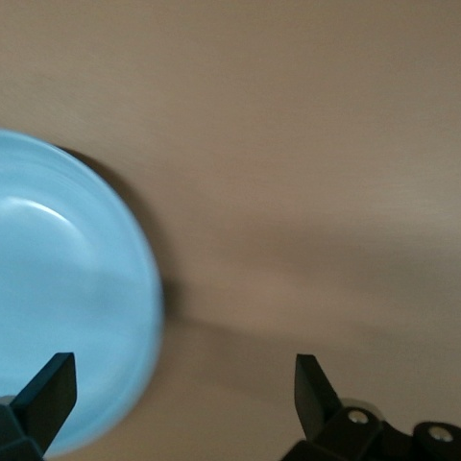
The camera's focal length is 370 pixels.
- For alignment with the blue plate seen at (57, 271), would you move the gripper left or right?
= left
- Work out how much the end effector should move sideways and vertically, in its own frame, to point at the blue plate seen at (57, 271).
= left by 8.5cm, up by 3.3cm
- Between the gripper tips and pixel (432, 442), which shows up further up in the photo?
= the gripper tips
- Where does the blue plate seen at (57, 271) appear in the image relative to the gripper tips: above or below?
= above
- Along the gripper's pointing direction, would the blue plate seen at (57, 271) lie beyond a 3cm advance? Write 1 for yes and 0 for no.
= 1
